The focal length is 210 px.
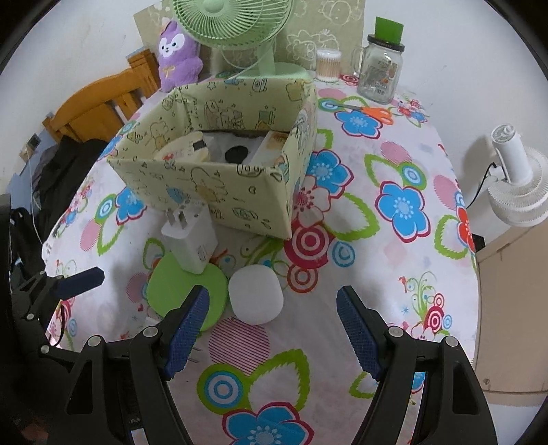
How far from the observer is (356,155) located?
0.260 m

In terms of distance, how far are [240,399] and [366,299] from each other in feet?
0.508

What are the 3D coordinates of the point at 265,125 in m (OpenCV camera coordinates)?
(-0.009, -0.143, 0.250)

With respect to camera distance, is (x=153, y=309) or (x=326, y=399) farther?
(x=153, y=309)

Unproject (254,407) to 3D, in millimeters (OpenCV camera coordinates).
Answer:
(-16, 161, 146)

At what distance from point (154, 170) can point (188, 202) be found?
44 millimetres

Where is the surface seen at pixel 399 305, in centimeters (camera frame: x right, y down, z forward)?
(12.7, 7.1, 17.5)

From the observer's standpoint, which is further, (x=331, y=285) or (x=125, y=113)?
(x=125, y=113)

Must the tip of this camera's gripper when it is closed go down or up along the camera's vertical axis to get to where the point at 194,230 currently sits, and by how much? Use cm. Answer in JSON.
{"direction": "up", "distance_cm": 4.0}

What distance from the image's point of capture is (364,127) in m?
0.288

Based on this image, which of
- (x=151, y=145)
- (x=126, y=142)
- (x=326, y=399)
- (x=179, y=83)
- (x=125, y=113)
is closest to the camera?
(x=326, y=399)

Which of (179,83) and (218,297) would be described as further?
(179,83)

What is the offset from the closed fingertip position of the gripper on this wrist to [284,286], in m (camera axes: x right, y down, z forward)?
(0.010, 0.013, 0.066)

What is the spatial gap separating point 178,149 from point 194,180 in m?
0.111

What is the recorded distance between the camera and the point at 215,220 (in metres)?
0.214

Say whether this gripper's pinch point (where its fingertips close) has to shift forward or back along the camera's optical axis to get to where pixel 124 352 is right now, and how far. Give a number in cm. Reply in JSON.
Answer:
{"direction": "back", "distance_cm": 6.9}

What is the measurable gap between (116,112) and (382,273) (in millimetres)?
1000

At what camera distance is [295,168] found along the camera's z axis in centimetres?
16.2

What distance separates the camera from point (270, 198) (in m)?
0.144

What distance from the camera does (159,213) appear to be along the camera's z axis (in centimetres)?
24.6

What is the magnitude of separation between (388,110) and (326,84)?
0.146 meters

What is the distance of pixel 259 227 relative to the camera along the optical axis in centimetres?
18.9

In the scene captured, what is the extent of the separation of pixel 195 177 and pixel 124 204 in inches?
7.87

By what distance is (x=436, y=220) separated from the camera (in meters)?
0.209

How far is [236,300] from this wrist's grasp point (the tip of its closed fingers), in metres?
0.063

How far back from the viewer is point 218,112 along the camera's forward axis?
0.244m

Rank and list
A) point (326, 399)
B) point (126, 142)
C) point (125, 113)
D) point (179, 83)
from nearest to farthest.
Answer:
point (326, 399) < point (126, 142) < point (179, 83) < point (125, 113)
